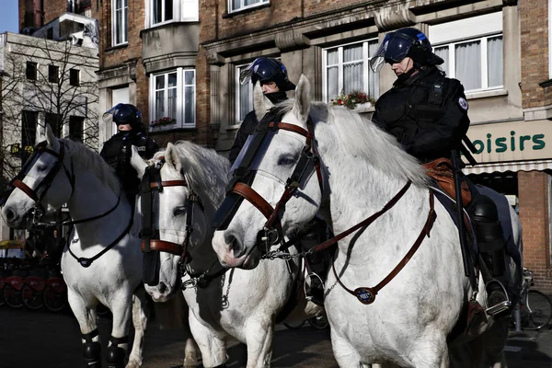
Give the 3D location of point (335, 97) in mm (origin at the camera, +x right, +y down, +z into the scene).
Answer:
(1661, -2434, 19672)

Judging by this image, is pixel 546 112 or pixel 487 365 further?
pixel 546 112

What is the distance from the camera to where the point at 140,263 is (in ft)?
22.8

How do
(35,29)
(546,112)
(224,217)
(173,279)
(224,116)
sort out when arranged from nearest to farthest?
(224,217)
(173,279)
(546,112)
(224,116)
(35,29)

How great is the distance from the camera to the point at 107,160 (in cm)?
819

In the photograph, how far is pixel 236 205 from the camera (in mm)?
3354

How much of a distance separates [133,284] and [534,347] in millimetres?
6300

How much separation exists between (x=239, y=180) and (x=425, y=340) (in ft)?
4.39

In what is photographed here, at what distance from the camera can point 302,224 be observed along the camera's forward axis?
350 cm

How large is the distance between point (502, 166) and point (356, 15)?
18.1 ft

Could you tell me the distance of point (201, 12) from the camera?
2319 centimetres

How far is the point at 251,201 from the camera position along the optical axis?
333 cm

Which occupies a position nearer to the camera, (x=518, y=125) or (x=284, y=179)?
(x=284, y=179)

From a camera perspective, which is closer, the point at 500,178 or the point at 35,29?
the point at 500,178

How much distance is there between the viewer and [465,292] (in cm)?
404

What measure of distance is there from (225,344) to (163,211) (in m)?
1.25

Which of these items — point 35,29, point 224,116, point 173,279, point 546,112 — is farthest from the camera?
point 35,29

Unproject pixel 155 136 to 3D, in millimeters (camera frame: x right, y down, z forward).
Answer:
(-4074, -1608, 23844)

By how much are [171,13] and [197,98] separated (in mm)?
3215

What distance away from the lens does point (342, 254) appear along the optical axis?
13.0 ft

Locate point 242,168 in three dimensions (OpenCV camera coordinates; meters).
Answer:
(-0.16, -0.07, 3.42)

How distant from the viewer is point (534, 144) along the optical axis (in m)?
16.1

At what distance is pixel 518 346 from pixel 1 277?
12422mm
